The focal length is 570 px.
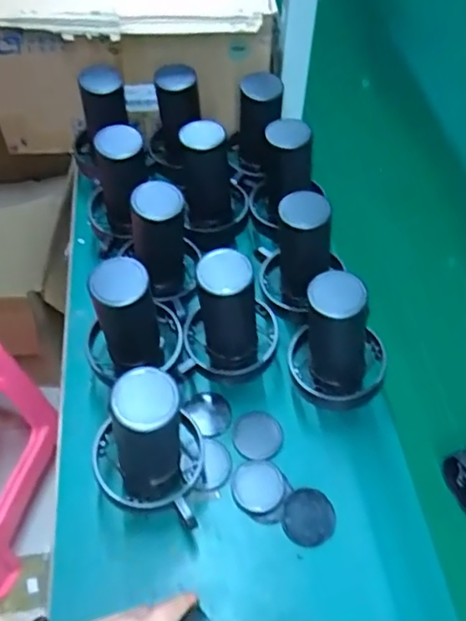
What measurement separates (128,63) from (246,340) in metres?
0.409

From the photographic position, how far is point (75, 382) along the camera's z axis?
63.3 centimetres

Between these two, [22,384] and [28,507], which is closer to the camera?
[22,384]

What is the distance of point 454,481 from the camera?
21.95 inches

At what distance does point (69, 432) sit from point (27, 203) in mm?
1003

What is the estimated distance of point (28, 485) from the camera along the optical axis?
1190 mm

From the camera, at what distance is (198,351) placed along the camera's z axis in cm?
63.3

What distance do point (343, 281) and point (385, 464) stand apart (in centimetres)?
21.9

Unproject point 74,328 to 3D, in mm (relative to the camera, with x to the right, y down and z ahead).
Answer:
(-192, 21, 697)

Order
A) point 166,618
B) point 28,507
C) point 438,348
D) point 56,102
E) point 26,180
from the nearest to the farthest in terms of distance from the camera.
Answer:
point 166,618, point 56,102, point 438,348, point 28,507, point 26,180

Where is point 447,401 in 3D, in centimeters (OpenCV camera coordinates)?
(33.7, 14.3, 89.6)

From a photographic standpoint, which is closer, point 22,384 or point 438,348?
point 438,348

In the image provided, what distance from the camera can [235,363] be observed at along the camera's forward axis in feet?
1.950

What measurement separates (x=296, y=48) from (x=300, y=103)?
7.4cm

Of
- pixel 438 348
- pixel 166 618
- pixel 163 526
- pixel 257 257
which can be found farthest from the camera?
pixel 438 348

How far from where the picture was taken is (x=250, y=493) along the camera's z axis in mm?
561

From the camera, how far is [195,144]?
2.080ft

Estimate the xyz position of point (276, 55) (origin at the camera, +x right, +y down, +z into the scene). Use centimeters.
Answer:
(5.9, -34.8, 76.2)

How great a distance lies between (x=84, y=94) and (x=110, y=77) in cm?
4.1

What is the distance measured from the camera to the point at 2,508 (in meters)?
1.132

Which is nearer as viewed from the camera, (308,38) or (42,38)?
(42,38)

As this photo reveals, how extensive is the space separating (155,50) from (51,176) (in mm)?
998

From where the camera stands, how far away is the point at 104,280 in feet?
1.652
